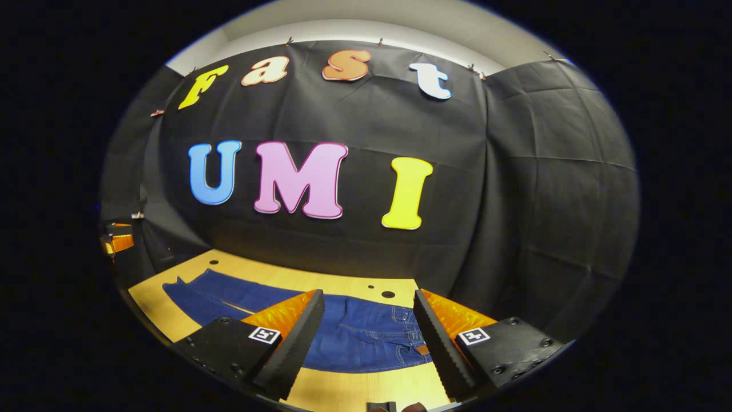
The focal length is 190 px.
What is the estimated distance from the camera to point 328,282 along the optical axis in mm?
694

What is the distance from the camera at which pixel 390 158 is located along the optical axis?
600mm

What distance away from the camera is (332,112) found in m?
0.54

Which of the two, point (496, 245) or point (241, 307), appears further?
point (496, 245)

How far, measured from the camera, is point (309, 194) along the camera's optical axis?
2.044ft

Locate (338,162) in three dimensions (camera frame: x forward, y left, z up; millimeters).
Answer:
(591, 95, 184)

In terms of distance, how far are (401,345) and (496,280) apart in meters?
0.52

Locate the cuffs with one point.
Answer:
(179, 286)

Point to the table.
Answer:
(349,392)

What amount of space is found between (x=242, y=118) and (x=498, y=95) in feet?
3.60

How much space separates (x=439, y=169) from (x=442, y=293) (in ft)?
2.33

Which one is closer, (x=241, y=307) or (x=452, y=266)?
(x=241, y=307)

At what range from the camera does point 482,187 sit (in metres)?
0.66

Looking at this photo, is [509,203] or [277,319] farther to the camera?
[509,203]

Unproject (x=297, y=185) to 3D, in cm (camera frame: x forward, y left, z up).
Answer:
(60.4, 24.6, 10.1)

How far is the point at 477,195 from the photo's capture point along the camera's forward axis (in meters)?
0.67

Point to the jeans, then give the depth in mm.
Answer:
[257, 300], 472 mm

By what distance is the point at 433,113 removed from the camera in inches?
21.97

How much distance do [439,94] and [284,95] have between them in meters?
0.59

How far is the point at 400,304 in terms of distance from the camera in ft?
1.92
